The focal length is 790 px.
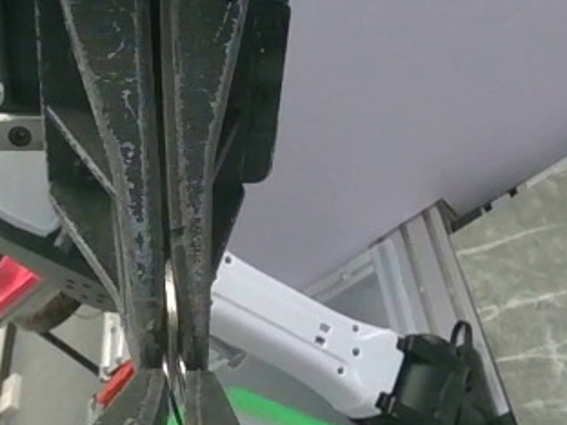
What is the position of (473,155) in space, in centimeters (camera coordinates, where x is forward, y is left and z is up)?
(85.4, -19.5, 5.8)

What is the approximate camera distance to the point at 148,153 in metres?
0.155

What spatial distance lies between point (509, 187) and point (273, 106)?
717mm

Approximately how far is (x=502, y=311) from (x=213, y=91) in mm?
652

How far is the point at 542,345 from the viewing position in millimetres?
712

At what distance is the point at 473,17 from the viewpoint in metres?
0.756

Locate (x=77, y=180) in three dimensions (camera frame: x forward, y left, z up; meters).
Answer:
(0.196, 0.052, 0.008)

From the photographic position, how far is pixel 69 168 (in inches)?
7.74

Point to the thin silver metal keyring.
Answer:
(173,318)

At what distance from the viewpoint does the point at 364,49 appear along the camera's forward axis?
2.504 feet

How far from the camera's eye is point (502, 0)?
0.748 metres

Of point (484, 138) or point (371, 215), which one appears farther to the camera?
point (371, 215)

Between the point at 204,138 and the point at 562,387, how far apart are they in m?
0.597

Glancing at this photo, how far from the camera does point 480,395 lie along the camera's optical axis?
0.717 metres

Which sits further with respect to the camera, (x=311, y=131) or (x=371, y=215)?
(x=371, y=215)

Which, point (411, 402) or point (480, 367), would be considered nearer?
point (411, 402)

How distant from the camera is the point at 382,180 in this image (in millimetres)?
865

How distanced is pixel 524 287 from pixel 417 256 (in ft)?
0.468
